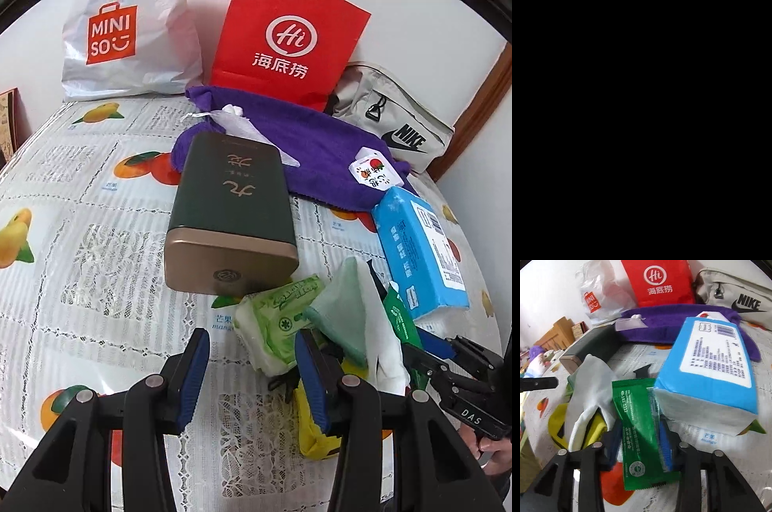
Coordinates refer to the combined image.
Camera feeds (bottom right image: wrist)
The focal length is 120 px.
The image puts the blue tissue pack at x=712, y=368 at a depth of 85 millimetres.
Of the pair the spot at x=570, y=306 and the green wrapper at x=640, y=425, the one farther out is the spot at x=570, y=306.
The spot at x=645, y=404 is at a depth of 124 millimetres.
Of the spot at x=586, y=339 and the spot at x=638, y=466, the camera is closer to the spot at x=638, y=466.
Relative to the camera, the spot at x=612, y=343 sits at a depth of 242 millimetres.
Of the spot at x=631, y=409 and the spot at x=550, y=348, the camera is closer to the spot at x=631, y=409.
